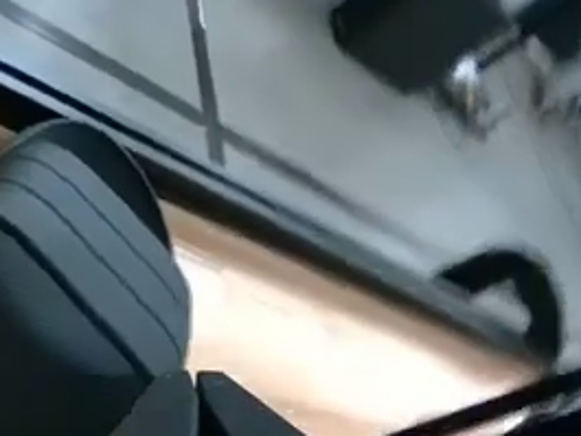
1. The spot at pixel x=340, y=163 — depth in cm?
about 289 cm
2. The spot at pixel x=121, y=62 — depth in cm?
about 205 cm
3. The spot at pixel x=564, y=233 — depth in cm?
about 440 cm
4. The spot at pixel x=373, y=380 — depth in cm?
about 41 cm
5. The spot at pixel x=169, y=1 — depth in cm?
about 249 cm
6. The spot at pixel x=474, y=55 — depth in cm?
about 384 cm
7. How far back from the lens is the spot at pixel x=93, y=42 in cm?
about 199 cm
